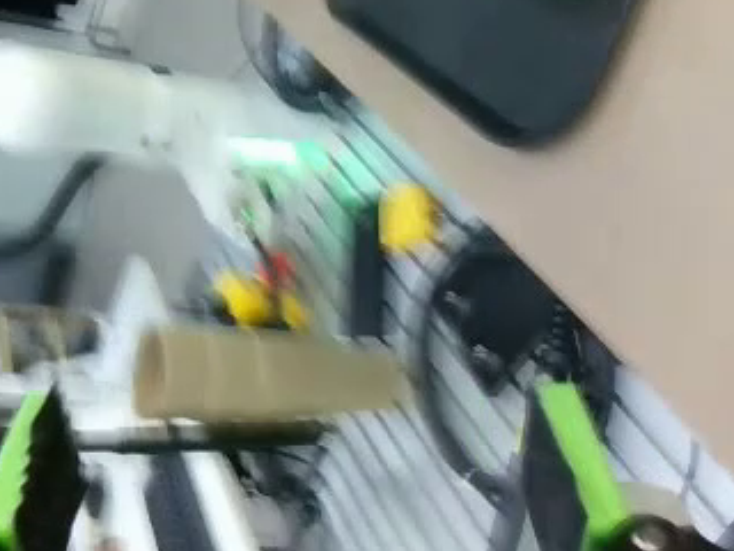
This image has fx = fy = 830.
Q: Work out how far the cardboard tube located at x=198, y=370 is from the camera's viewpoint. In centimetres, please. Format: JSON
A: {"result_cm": 67.2}
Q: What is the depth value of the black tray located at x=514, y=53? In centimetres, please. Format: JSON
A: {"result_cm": 49.1}
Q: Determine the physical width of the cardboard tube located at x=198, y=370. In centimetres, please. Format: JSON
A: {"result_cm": 7.9}
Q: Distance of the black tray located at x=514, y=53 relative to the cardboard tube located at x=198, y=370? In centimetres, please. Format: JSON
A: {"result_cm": 36.5}
